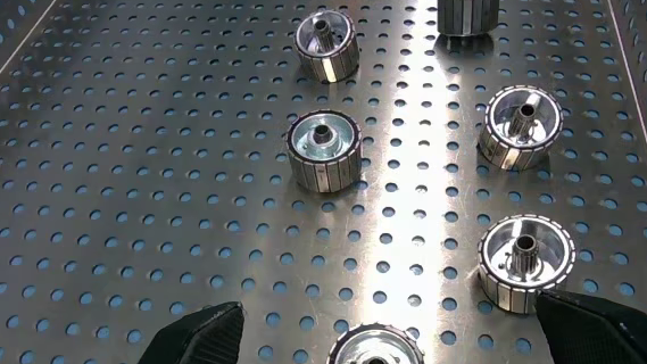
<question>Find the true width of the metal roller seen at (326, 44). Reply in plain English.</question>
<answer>The span of the metal roller seen at (326, 44) from edge to edge is 0.035 m.</answer>
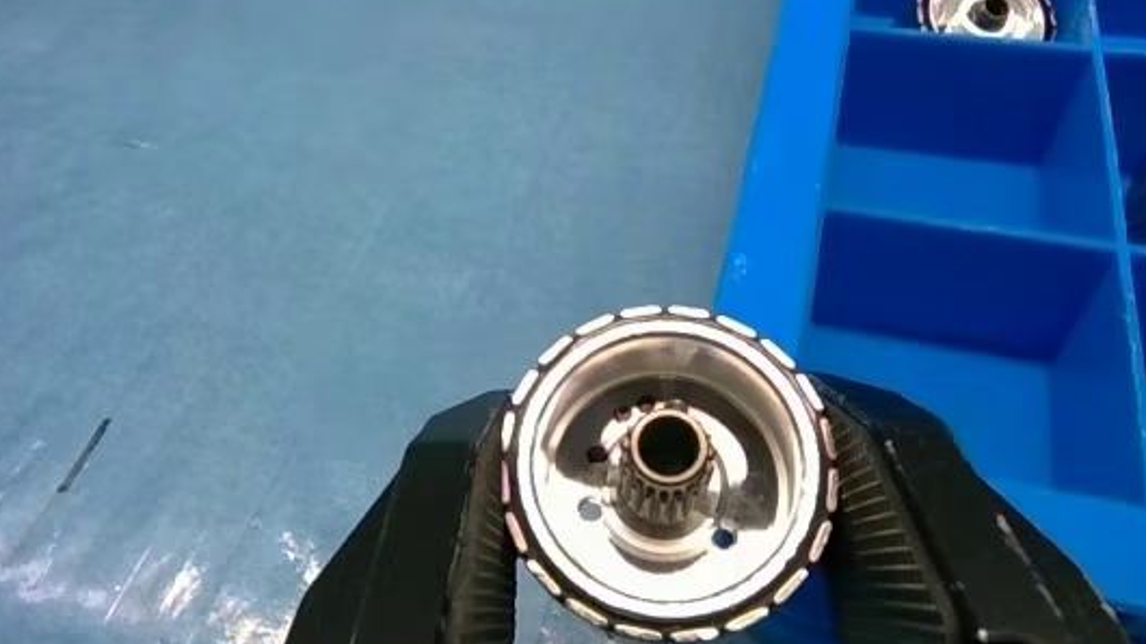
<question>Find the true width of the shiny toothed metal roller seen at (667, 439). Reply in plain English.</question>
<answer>The span of the shiny toothed metal roller seen at (667, 439) from edge to edge is 0.034 m.</answer>
